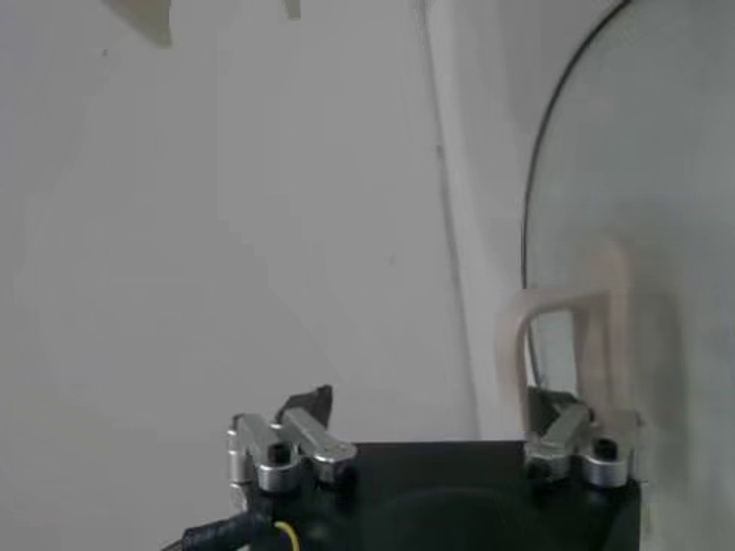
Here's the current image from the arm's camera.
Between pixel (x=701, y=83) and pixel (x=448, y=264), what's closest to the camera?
pixel (x=701, y=83)
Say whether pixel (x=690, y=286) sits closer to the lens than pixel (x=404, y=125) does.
yes
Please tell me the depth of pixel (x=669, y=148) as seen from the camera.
around 166mm
